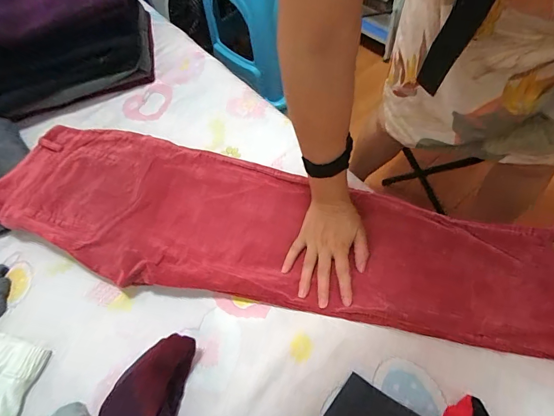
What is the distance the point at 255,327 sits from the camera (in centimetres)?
48.7

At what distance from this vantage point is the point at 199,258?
532 millimetres

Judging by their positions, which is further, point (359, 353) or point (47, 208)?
point (47, 208)

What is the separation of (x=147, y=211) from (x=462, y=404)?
511 millimetres

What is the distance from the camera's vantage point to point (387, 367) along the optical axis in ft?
1.446

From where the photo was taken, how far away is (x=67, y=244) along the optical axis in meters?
0.556

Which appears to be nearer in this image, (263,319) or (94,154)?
(263,319)

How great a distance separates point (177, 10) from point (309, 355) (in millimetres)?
1272

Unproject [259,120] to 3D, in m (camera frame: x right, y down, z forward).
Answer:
(-0.032, -0.163, 0.665)

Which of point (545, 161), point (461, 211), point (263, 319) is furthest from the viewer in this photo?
point (461, 211)

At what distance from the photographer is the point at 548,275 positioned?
461mm

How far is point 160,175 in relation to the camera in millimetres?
610

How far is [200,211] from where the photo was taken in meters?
0.575

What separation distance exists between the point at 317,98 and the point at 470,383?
382 millimetres

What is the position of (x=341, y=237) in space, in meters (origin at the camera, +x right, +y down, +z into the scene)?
(0.092, 0.042, 0.503)

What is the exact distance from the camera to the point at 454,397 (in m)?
0.414

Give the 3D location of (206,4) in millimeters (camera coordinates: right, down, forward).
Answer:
(-234, -678, 1192)

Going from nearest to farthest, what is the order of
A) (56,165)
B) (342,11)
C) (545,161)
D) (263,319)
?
(342,11) → (263,319) → (545,161) → (56,165)

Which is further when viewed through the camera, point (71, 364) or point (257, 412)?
point (71, 364)

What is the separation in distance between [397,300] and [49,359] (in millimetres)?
487

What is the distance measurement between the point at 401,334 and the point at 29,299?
0.556m

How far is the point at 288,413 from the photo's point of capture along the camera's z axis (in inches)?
17.10

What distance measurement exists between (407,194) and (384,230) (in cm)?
76.4
